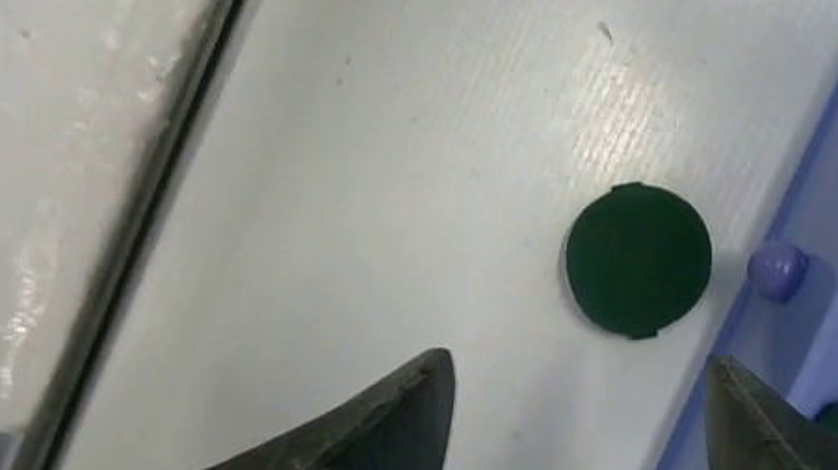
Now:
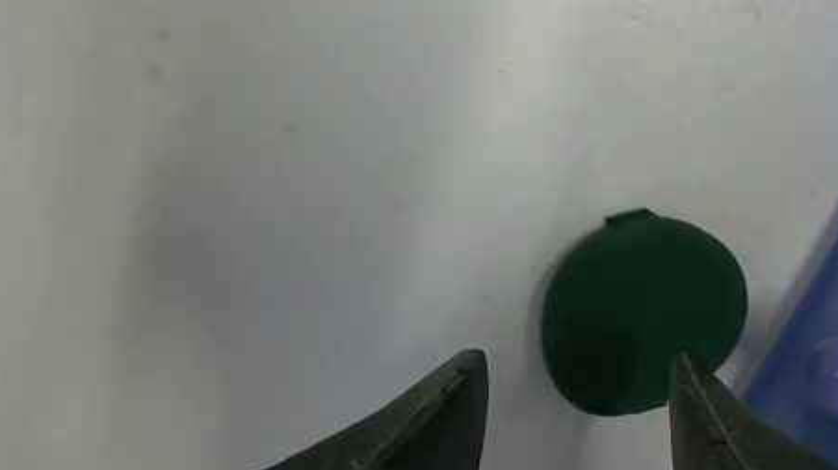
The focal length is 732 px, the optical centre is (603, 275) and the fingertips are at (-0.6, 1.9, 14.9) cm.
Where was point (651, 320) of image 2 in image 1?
[644, 251]
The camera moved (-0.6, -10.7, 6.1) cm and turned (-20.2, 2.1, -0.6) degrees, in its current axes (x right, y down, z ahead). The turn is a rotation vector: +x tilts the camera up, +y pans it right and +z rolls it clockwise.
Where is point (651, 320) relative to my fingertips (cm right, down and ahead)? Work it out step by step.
Same point in image 1: (644, 251)
Lens distortion: small
Without the rotation = (644, 251) rotated by (20.2, -2.1, 0.6) degrees = (621, -21)
Shift in y = -21 − 320 = -341 px
Pixels from centre = -21 − 275 = -296 px
Depth = (focal length × move down − pixels from centre × move ahead) ÷ shift = (732 × (-10.7) − (-296) × 6.1) ÷ (-341) = (-7832.4 − (-1805.6)) ÷ (-341) = -6026.8 ÷ (-341) = 17.7 cm
Right of the camera = (x − centre x) × depth ÷ focal length = (651 − 603) × 17.7 ÷ 732 = 1.2 cm
Down from the camera = (y − centre y) × depth ÷ focal length = (320 − 275) × 17.7 ÷ 732 = 1.1 cm
Offset = (right, down, depth) − fingertips = (1.2, 1.1, 17.7) − (-0.6, 1.9, 14.9) = (1.8, -0.8, 2.8) cm
Between the fingers? no
